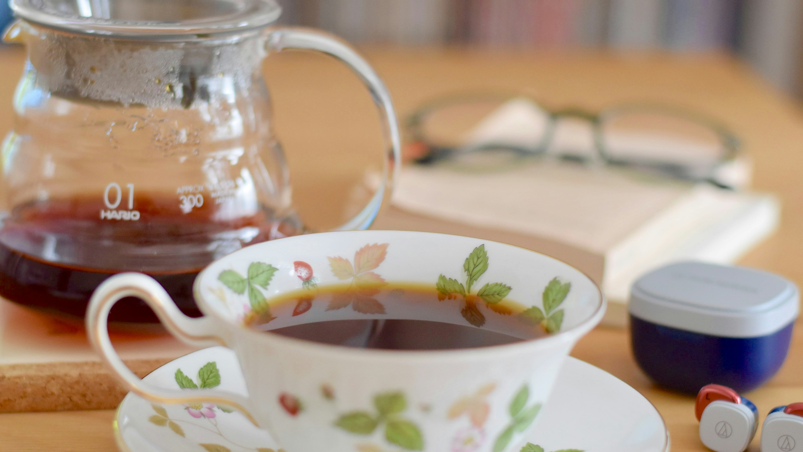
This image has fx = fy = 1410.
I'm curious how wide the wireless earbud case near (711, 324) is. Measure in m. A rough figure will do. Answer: 0.05 metres
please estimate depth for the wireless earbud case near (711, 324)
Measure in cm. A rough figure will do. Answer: It's 42 centimetres away.
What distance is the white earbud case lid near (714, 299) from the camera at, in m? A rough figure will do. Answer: Around 0.42 metres.
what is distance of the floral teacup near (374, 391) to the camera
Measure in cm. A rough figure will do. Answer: It's roughly 33 centimetres from the lens.
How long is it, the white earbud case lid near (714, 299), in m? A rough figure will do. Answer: Approximately 0.05 metres.
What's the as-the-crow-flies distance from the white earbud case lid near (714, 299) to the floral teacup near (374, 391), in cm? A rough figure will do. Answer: That's roughly 14 centimetres.
